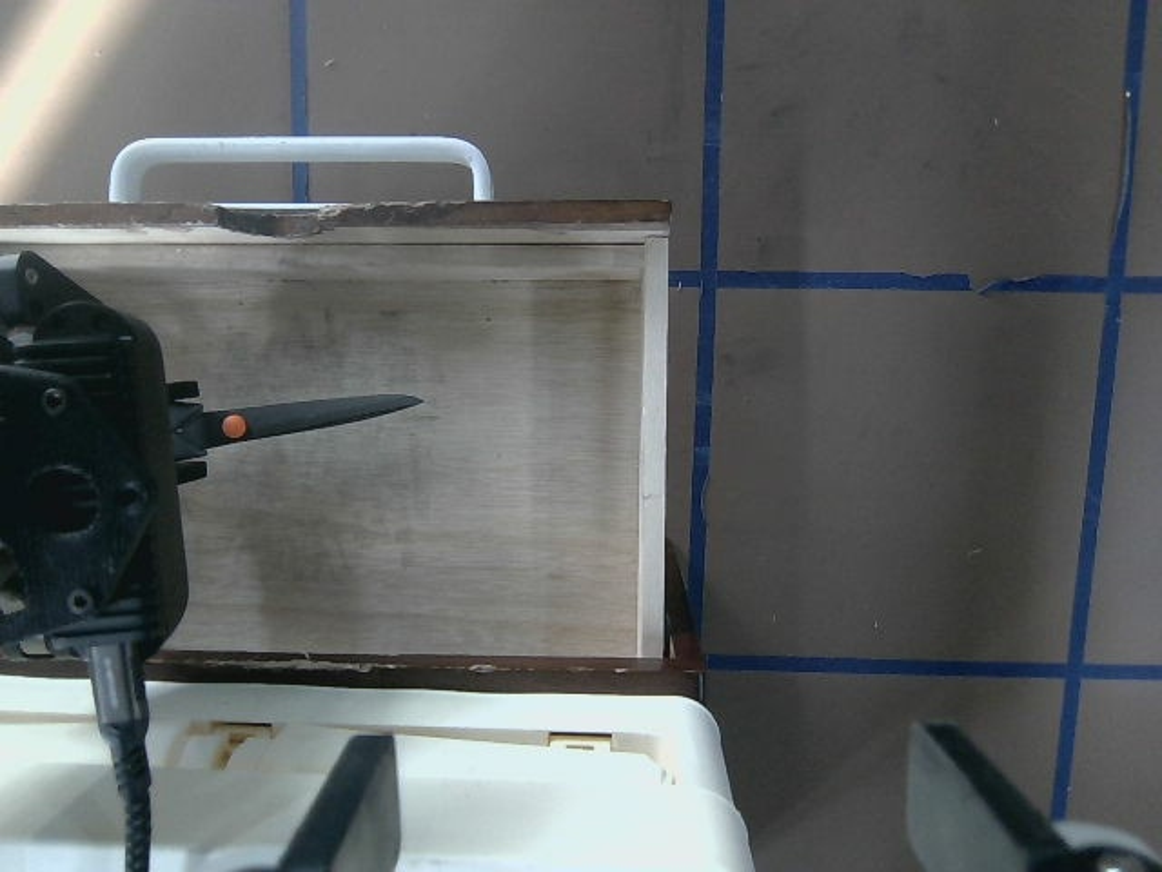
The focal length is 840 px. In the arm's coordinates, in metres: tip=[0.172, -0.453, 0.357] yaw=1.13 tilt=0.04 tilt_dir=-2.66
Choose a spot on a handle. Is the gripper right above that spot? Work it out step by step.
Handle: pixel (138, 155)
Spot straight below the gripper: (632, 533)
Error right in the picture ≈ -0.206 m
Error up in the picture ≈ 0.167 m
Picture right, in the arm's axes = (cos(yaw), sin(yaw)) = (cos(1.13), sin(1.13)) = (0.427, 0.904)
Picture up, in the arm's axes = (-sin(yaw), cos(yaw)) = (-0.904, 0.427)
Move = error right × picture right + error up × picture up = -0.206 × (0.427, 0.904) + 0.167 × (-0.904, 0.427) = (-0.239, -0.115) m
Goal = tip + move = (0.172, -0.453) + (-0.239, -0.115) = (-0.067, -0.568) m
Distance to move = √((-0.239)² + (-0.115)²) = 0.265 m
Lined up (within 0.02 m)? 0.265 ≥ 0.02, so no
